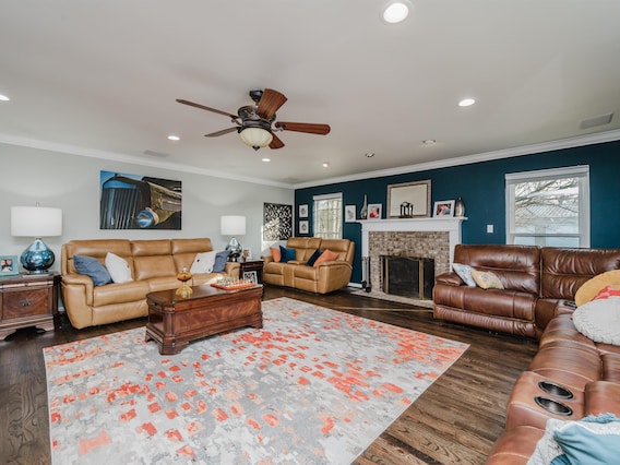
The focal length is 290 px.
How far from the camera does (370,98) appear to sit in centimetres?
264

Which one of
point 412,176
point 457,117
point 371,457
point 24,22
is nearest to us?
point 371,457

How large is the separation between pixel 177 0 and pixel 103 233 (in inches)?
159

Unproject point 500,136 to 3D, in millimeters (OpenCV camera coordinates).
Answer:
(2447, -1225, 3652)

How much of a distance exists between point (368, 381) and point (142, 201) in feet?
14.6

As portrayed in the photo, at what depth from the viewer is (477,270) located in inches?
151

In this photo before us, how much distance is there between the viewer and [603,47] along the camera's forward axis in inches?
73.6

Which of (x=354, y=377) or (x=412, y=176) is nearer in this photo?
(x=354, y=377)

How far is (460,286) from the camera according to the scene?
3537 millimetres

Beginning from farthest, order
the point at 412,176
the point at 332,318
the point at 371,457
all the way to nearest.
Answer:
the point at 412,176 → the point at 332,318 → the point at 371,457

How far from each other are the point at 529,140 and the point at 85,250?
6135mm

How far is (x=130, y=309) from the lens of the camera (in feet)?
12.2

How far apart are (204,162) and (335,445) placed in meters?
4.62

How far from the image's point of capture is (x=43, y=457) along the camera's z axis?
148 centimetres

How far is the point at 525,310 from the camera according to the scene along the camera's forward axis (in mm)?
3039

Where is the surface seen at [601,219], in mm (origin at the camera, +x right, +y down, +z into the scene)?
(3643, -157, 3529)

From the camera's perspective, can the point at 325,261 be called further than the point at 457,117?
Yes

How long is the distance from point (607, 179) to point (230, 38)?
4529 mm

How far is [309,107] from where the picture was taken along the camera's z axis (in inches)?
111

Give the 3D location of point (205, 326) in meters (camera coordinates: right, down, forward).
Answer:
(-1.07, 0.97, 2.97)

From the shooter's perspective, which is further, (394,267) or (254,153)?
(394,267)

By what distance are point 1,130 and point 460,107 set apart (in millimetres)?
5253

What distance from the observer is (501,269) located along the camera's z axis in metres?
3.69
